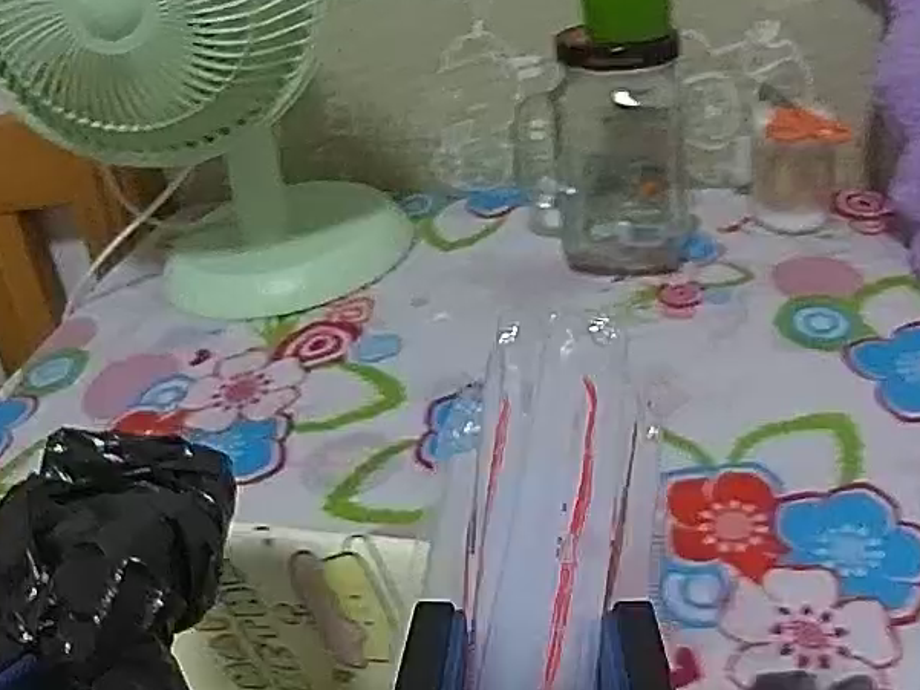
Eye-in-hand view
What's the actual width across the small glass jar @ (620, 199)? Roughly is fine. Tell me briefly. Maybe 7 centimetres.
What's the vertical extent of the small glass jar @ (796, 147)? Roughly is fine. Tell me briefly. I'd say 8 centimetres.
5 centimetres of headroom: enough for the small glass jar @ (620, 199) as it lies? Nope
